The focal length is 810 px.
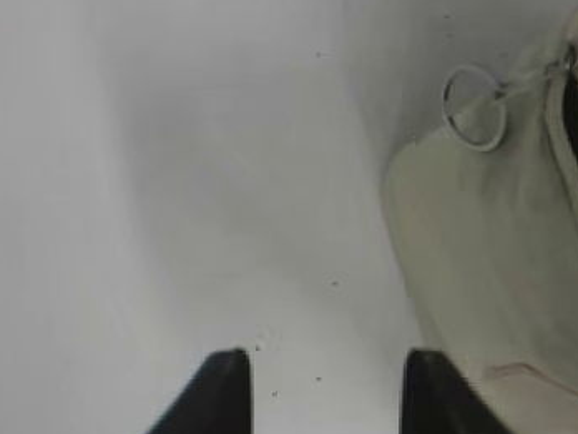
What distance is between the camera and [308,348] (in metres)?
0.326

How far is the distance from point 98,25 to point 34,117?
4.9 centimetres

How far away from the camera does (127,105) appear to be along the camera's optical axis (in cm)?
33.3

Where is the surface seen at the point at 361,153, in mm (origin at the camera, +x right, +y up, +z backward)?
(32, 28, -357)

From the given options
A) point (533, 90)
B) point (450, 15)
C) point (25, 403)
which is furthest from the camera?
point (450, 15)

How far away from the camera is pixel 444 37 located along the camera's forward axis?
0.388 m

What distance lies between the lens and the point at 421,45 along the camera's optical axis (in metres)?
0.383

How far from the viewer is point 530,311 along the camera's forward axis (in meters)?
0.261

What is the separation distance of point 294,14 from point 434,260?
0.436ft

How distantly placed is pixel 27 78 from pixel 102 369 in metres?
0.118

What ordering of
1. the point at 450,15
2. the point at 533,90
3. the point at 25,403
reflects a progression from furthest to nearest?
the point at 450,15
the point at 25,403
the point at 533,90

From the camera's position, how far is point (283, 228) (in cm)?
33.7

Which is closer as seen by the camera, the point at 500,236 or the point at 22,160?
the point at 500,236

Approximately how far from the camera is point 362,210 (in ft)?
1.148

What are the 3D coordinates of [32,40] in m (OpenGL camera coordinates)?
(-0.103, 0.071, -0.330)

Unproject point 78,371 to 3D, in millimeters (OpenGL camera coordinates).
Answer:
(-75, -55, -299)

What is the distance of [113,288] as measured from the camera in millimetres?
311

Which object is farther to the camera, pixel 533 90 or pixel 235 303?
pixel 235 303

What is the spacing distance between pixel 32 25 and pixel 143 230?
0.096 metres

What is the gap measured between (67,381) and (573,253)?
179 mm

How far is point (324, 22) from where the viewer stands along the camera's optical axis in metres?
0.372

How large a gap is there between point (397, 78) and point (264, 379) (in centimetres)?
15.1

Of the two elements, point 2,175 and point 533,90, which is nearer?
point 533,90
